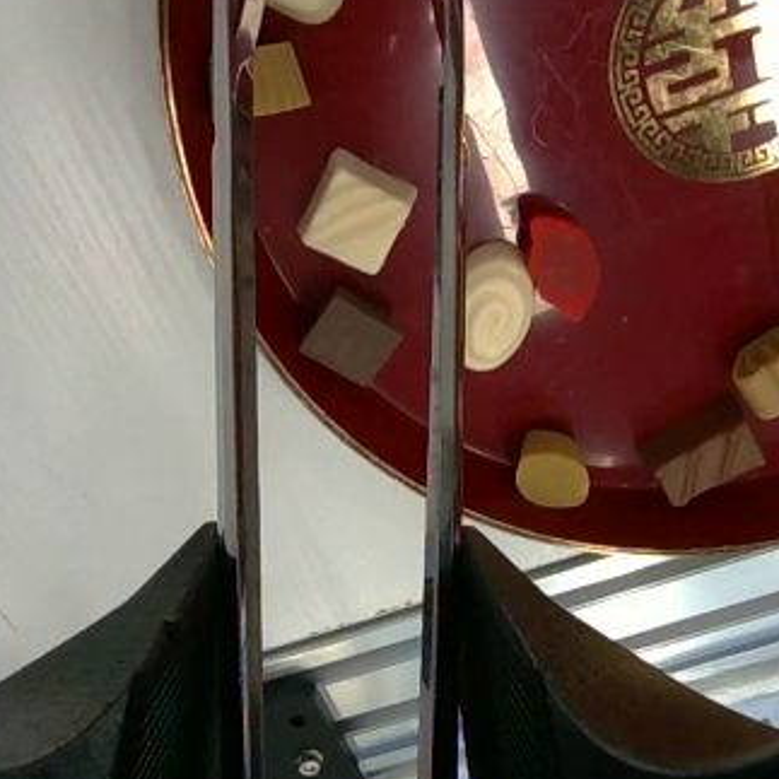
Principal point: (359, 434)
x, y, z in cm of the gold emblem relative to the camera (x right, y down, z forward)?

(9.2, -9.7, 25.3)

